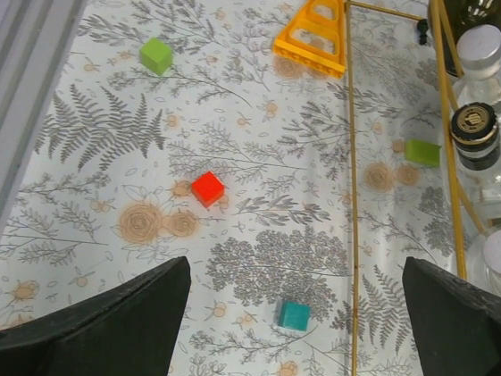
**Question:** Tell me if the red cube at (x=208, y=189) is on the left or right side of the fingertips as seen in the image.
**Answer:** Left

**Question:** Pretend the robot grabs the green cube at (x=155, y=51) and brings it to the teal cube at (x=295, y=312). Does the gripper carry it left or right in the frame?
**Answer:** Right

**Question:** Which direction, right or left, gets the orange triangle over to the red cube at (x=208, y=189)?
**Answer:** Left

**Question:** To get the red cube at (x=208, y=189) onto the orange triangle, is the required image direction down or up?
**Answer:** Up

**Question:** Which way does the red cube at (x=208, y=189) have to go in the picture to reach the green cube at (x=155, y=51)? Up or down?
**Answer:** Up

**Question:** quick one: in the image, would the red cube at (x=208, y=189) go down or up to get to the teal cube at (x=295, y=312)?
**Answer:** Down

